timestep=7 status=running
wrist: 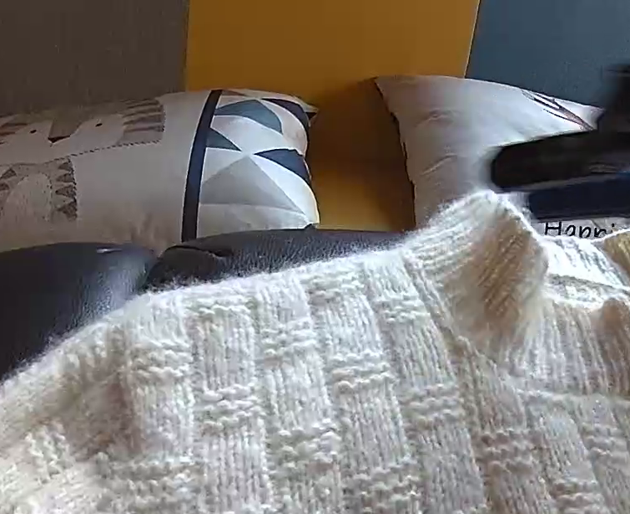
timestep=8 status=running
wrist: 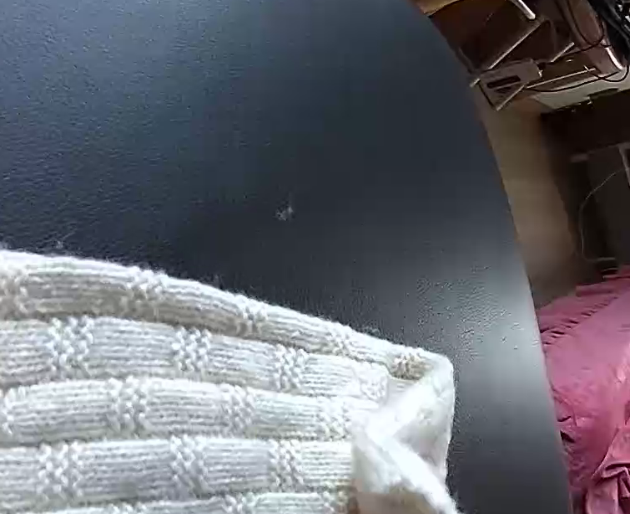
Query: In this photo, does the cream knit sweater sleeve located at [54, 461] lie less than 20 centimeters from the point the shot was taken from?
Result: yes
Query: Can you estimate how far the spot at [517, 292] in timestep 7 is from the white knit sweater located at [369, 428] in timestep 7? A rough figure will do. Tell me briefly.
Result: Around 7 centimeters, point to point.
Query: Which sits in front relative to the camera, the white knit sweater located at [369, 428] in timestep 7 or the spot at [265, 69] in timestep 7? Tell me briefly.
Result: The white knit sweater located at [369, 428] in timestep 7 is nearer the lens.
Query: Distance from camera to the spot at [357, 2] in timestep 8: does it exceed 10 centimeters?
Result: yes
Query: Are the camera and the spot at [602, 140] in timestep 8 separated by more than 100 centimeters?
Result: yes
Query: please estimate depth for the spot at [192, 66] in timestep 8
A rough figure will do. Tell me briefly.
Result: It's 20 centimeters away.
